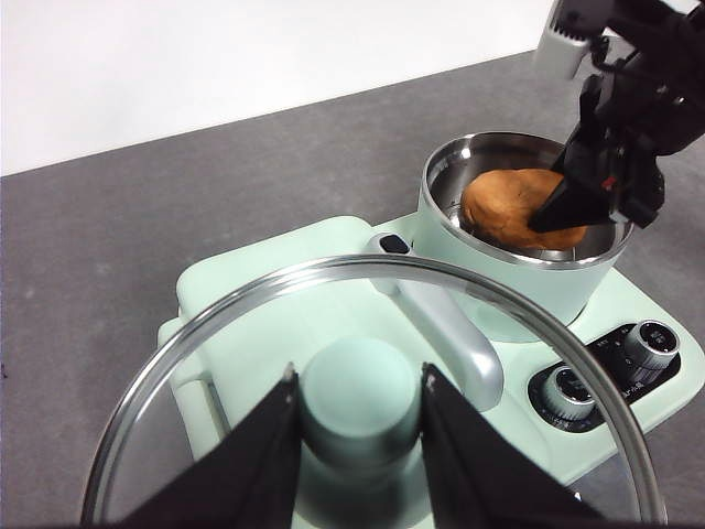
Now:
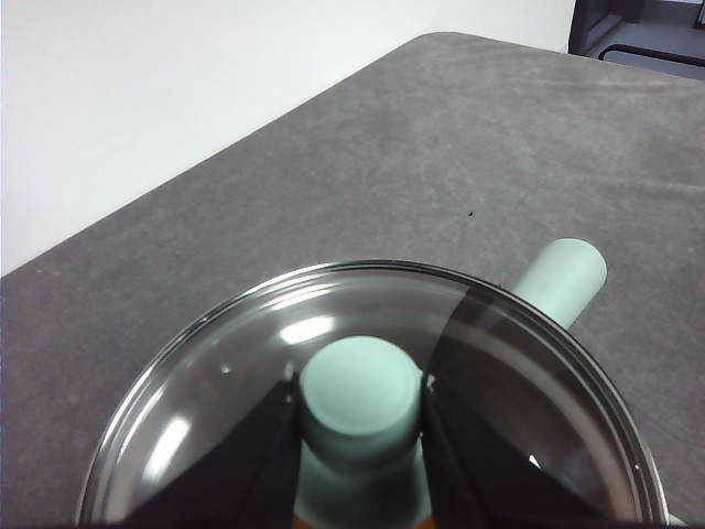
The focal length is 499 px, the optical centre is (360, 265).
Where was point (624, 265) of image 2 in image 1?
[682, 218]
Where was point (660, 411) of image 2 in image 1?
[665, 287]
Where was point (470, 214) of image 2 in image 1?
hidden
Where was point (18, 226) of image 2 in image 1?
[309, 81]
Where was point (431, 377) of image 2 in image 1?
on the gripper
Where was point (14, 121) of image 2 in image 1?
[335, 16]
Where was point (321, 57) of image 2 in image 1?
[518, 29]
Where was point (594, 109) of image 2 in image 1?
out of view
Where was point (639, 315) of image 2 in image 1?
[677, 244]
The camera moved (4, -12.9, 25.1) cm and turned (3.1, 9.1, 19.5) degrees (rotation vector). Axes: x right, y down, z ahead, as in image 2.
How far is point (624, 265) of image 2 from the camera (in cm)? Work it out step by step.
Same point in image 1: (682, 218)
Lens distortion: small
With the camera's turn undone = (682, 218) rotated by (-3.1, -9.1, -19.5) degrees = (553, 164)
Parallax in y = 164 - 265 = -101 px
Pixels from centre = 164 - 265 = -101 px
Depth = (focal length * move down - pixels from centre * move ahead) / parallax = (499 * (-12.9) - (-101) * 25.1) / (-101) = (-6437.1 - (-2535.1)) / (-101) = -3902 / (-101) = 38.6 cm
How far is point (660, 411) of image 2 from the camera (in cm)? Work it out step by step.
Same point in image 1: (665, 287)
Lens distortion: small
With the camera's turn undone = (665, 287) rotated by (-3.1, -9.1, -19.5) degrees = (561, 228)
Parallax in y = 228 - 411 = -183 px
Pixels from centre = 228 - 265 = -37 px
Depth = (focal length * move down - pixels from centre * move ahead) / parallax = (499 * (-12.9) - (-37) * 25.1) / (-183) = (-6437.1 - (-928.7)) / (-183) = -5508.4 / (-183) = 30.1 cm
